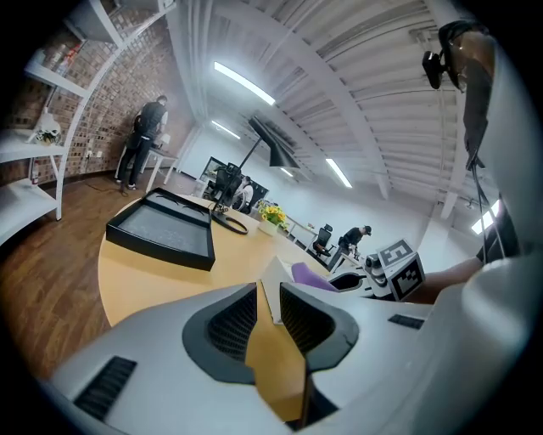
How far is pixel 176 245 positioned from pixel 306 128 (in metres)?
3.655

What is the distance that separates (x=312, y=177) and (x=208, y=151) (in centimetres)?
446.0

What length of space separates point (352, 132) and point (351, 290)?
302.9 cm

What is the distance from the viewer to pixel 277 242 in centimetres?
75.1

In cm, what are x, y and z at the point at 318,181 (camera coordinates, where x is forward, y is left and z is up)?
(506.1, -197.2, 141.8)

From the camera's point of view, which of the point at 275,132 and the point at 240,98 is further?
the point at 275,132

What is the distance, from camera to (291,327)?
0.277ft

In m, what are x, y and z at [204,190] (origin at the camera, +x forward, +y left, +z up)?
(2.631, 1.483, 0.548)

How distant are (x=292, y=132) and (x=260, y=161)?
2.290 m

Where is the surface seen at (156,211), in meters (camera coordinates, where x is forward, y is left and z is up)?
(0.305, 0.338, 0.010)

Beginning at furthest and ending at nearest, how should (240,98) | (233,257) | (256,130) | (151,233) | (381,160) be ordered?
(240,98), (381,160), (256,130), (233,257), (151,233)

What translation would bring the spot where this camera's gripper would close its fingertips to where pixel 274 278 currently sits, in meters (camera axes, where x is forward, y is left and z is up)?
(0.173, 0.000, -0.094)

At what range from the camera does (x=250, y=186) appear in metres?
3.092

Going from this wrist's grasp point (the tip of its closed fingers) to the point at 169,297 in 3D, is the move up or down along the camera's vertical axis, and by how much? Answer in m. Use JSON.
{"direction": "down", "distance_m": 0.074}

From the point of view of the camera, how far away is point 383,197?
2898mm

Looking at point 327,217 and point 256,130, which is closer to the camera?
point 256,130

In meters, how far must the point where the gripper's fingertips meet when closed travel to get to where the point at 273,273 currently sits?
0.206

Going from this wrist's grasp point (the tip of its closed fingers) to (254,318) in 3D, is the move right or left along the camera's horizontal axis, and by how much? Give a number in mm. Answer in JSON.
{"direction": "left", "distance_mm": 23}

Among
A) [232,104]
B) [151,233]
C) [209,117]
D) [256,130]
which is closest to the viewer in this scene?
[151,233]

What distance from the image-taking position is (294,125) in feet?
9.492

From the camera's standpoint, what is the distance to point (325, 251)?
11.571 ft

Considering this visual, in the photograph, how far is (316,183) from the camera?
5.106m

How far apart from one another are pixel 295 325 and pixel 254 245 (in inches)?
18.05

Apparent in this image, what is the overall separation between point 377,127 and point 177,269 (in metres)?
2.881

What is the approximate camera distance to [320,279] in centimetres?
22.1

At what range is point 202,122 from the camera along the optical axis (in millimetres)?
4199

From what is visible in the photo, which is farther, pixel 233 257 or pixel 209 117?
pixel 209 117
